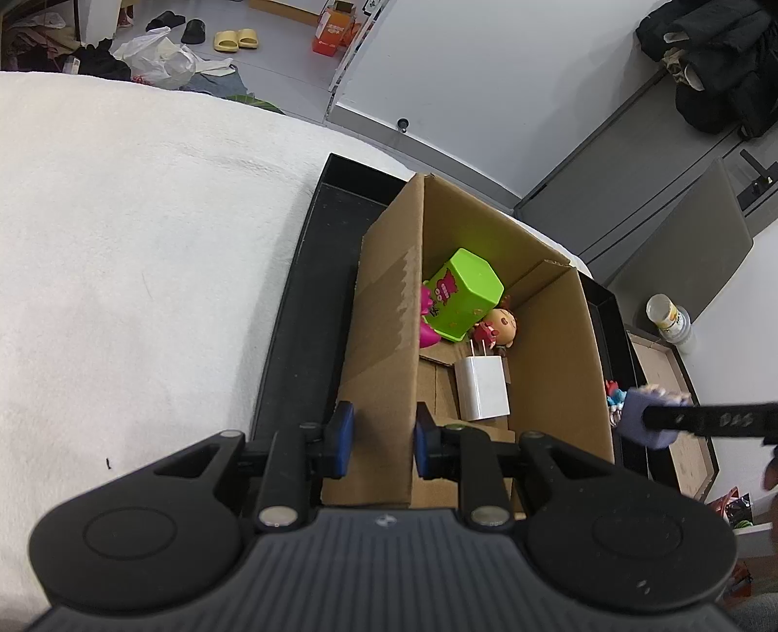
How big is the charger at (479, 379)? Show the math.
Real size ≈ 4.7 cm
Opposite edges: (476, 356), (485, 418)
Size in the image = sqrt((485 - 476)^2 + (418 - 356)^2) = 63 px
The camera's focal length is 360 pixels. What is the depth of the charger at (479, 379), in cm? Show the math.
Depth = focal length * real size / size in the image = 360 * 4.7 / 63 = 26.9 cm
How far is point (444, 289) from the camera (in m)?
0.26
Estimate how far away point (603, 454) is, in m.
0.19
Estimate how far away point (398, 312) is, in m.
0.17
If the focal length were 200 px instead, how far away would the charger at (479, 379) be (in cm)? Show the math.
Depth = focal length * real size / size in the image = 200 * 4.7 / 63 = 14.9 cm
